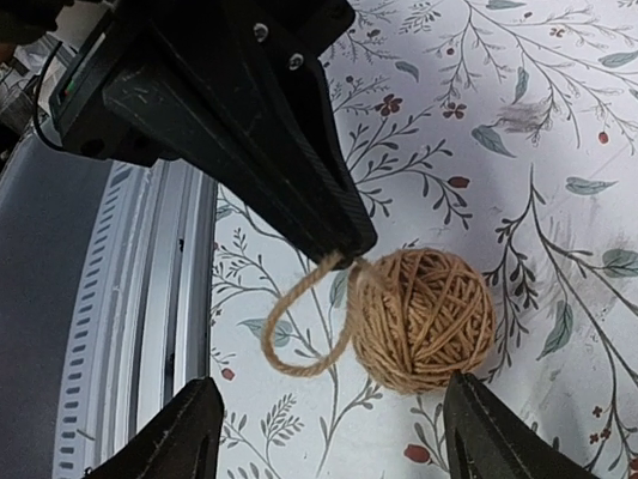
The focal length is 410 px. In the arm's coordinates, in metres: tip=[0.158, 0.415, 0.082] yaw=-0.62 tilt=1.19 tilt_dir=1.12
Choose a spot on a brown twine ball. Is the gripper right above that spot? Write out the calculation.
Brown twine ball: pixel (420, 320)
Where the gripper would land: (402, 428)
Offset right in the image ≈ 0.020 m
Offset up in the image ≈ 0.027 m
Image right, in the arm's axes = (cos(yaw), sin(yaw)) = (cos(-0.62), sin(-0.62)) = (0.814, -0.581)
Image up, in the arm's axes = (-sin(yaw), cos(yaw)) = (0.581, 0.814)
Move = offset right · image right + offset up · image up = 0.020 · (0.814, -0.581) + 0.027 · (0.581, 0.814) = (0.032, 0.010) m
New position = tip + move = (0.158, 0.415) + (0.032, 0.010) = (0.190, 0.425) m
Length of the move = √(0.032² + 0.010²) = 0.034 m
Lined up (within 0.02 m)? 0.034 ≥ 0.02, so no
